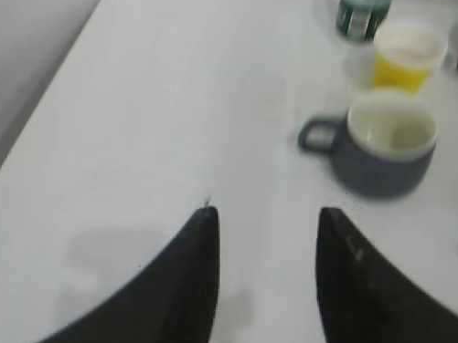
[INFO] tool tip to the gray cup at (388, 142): 345 millimeters
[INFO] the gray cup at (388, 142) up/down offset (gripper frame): down by 103 millimeters
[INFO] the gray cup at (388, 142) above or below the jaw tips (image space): above
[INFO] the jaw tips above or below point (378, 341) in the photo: above
